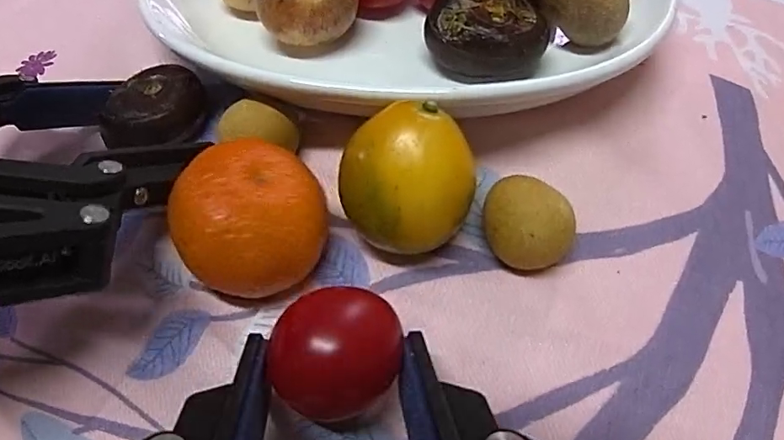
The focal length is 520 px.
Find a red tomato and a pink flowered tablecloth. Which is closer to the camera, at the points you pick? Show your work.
Red tomato: at (335, 352), depth ≈ 10.5 cm
Pink flowered tablecloth: at (765, 216), depth ≈ 14.3 cm
Comparison: 10.5 < 14.3
Closer to the camera: red tomato
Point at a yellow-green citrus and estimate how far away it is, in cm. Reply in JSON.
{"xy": [408, 175], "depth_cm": 12.8}
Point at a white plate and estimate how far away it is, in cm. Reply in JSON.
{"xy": [638, 52], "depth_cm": 14.8}
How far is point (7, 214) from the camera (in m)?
0.10
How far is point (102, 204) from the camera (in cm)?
11.3
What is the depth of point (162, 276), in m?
0.16
